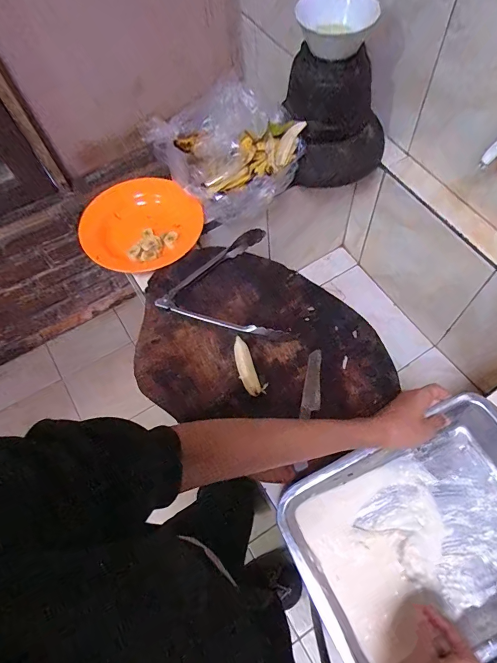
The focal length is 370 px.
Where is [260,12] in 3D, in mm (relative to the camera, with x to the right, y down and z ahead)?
(41, -868, 1158)

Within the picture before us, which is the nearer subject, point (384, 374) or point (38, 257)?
point (384, 374)

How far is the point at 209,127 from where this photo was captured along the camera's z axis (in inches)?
27.70

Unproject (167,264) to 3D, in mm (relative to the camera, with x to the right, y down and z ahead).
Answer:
(-133, -107, 658)

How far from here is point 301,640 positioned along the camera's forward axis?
0.963 meters

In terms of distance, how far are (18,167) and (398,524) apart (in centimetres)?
130.4

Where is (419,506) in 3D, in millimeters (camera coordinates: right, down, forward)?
(215, 219, 428)

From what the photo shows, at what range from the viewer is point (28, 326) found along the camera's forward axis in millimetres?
1439

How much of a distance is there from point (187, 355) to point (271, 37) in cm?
113.1

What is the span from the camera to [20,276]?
1.292m

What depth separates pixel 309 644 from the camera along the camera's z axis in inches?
37.59

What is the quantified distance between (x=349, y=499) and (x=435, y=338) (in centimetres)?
54.3

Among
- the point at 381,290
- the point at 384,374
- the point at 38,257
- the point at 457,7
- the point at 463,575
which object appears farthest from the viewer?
the point at 38,257

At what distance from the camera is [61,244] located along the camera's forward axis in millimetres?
1272

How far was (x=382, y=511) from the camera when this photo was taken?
0.436 m

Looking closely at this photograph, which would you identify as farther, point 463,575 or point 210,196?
point 210,196

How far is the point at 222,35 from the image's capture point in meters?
1.248

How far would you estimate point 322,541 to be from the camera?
427 mm

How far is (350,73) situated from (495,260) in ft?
1.311

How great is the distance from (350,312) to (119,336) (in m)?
1.106

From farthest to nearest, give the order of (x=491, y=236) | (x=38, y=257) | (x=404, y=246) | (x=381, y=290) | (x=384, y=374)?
(x=38, y=257) > (x=381, y=290) > (x=404, y=246) > (x=491, y=236) > (x=384, y=374)

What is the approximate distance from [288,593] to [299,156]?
110.2 cm

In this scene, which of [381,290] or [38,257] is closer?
[381,290]
